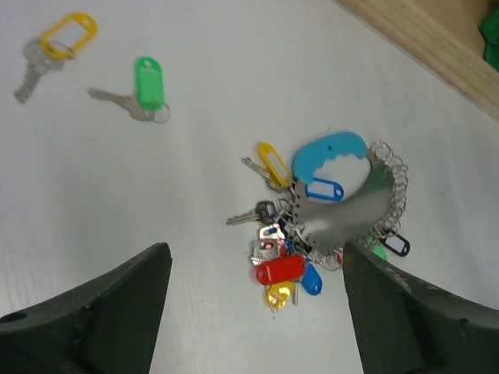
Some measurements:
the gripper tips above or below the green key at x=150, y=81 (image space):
Below
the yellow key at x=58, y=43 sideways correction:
Left 148 mm
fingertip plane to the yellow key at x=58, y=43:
176 mm
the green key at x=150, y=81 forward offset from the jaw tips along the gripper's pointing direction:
180 mm
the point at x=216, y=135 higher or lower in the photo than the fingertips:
Higher
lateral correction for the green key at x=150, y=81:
Left
